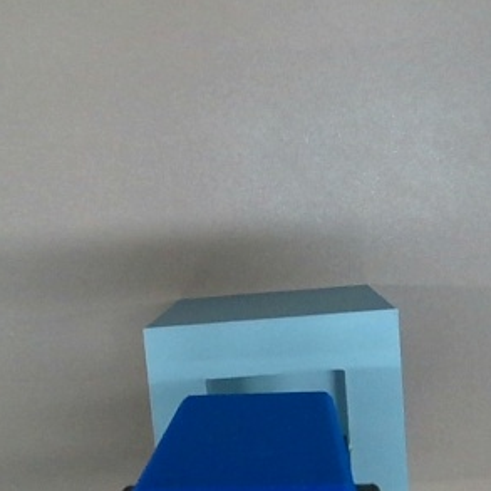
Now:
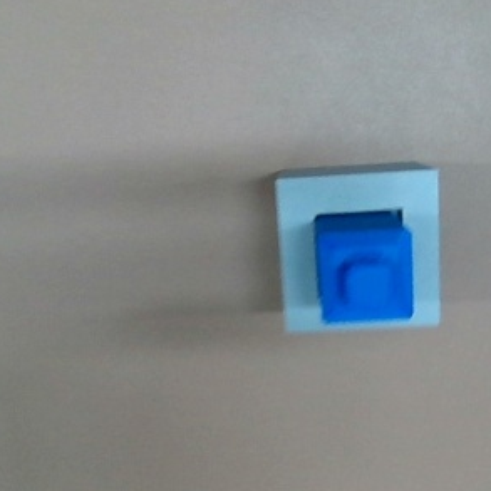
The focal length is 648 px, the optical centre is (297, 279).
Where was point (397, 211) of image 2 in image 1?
[335, 375]
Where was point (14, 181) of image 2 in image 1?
out of view
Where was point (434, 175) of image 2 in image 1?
[393, 315]
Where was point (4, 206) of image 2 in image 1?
out of view
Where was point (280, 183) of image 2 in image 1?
[150, 335]
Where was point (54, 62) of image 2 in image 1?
out of view
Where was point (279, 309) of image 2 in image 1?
out of view
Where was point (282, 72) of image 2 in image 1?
[175, 164]
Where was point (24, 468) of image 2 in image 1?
out of view
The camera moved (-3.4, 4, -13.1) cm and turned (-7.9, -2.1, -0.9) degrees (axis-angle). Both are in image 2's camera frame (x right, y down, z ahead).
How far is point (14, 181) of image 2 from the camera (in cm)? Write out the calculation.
In image 1: out of view, so can't triangulate
Estimated depth ≈ 43.8 cm
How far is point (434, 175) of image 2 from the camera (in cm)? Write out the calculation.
In image 1: (393, 315)
Lens distortion: small
With the camera's turn undone = (393, 315) rotated by (7.9, 2.1, 0.9) degrees = (418, 227)
Parallax in y = 227 - 175 = 52 px
Pixels from centre = 227 - 279 = -52 px
Depth = (focal length · move down - pixels from centre · move ahead) / parallax = (648 · 4 - (-52) · (-13.1)) / 52 = (2592 - 681.2) / 52 = 1910.8 / 52 = 36.7 cm
